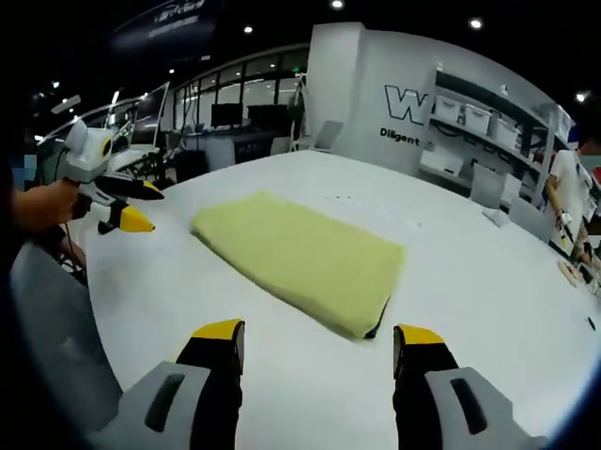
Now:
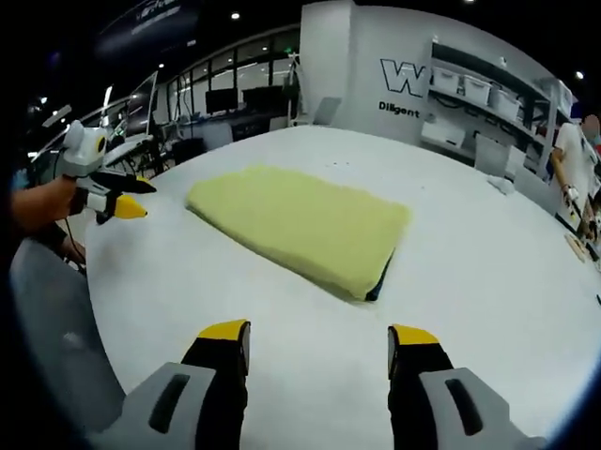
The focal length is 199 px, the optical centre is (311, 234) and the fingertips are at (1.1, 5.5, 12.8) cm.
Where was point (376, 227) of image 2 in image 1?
[374, 267]
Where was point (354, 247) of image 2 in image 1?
[354, 289]
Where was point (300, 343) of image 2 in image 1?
[302, 373]
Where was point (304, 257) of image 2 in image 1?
[305, 295]
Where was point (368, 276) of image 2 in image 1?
[367, 317]
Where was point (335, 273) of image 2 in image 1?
[336, 312]
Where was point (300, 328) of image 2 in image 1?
[302, 360]
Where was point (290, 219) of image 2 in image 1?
[292, 255]
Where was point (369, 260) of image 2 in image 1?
[367, 300]
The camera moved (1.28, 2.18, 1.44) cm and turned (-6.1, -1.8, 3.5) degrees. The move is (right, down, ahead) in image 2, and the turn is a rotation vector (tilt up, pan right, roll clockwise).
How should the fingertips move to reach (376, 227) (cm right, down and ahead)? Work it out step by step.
Same point in image 1: (374, 267)
Lens distortion: too large to triangulate
Depth ≈ 26.6 cm
Right of the camera ≈ 8.9 cm
Down from the camera ≈ -1.1 cm
Offset = (right, down, depth) - fingertips = (8.9, -1.1, 26.6) - (1.1, 5.5, 12.8) = (7.8, -6.6, 13.8) cm
Between the fingers? no
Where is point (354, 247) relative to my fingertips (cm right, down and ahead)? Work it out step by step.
Same point in image 1: (354, 289)
Lens distortion: too large to triangulate
Depth ≈ 22.6 cm
Right of the camera = (x - centre x) * depth / focal length = (354 - 311) * 22.6 / 199 = 4.9 cm
Down from the camera = (y - centre y) * depth / focal length = (247 - 234) * 22.6 / 199 = 1.5 cm
Offset = (right, down, depth) - fingertips = (4.9, 1.5, 22.6) - (1.1, 5.5, 12.8) = (3.8, -4.0, 9.8) cm
Between the fingers? no
